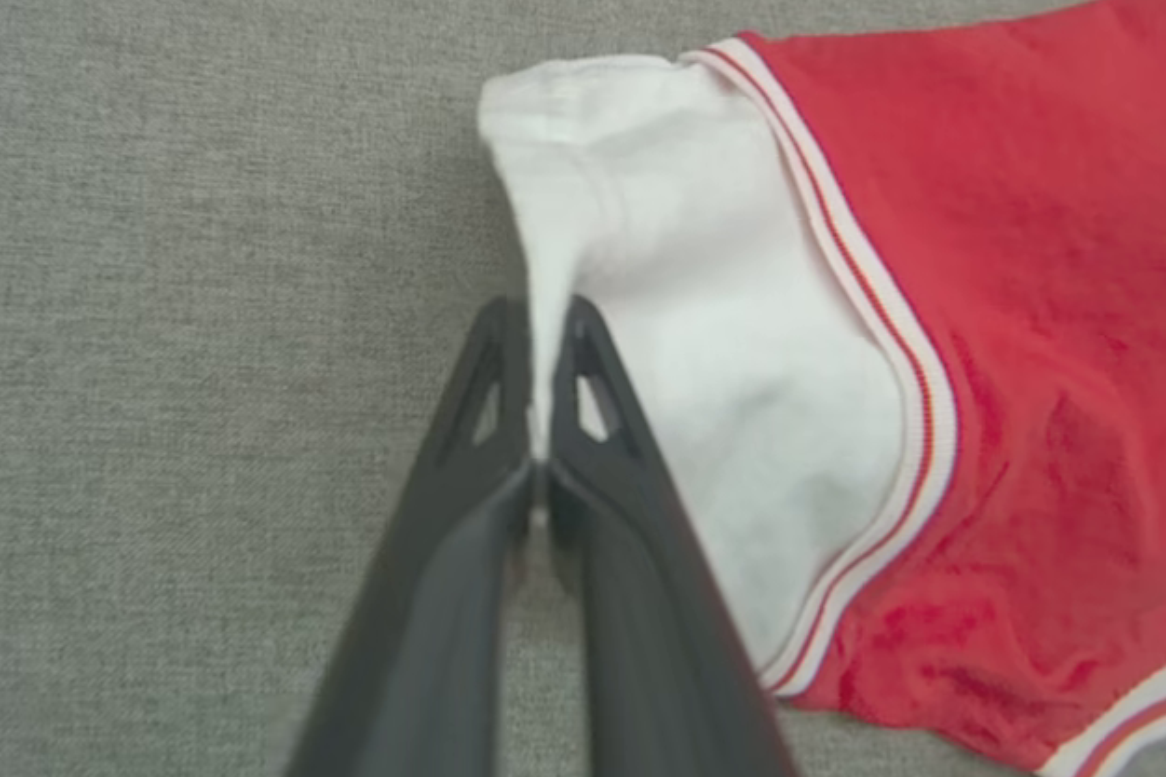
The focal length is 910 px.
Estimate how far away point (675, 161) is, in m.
0.164
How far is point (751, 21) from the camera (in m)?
0.245
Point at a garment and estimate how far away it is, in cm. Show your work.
Location: (1148, 366)
Edge pixels: (1051, 14), (1156, 740)
Size in pixels = √((1156 - 1051)² + (740 - 14)²) = 734 px
Actual size ≈ 18.6 cm
Distance = focal length × actual size / size in pixels = 910 × 18.6 / 734 = 23.1 cm
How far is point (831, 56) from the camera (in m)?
0.225
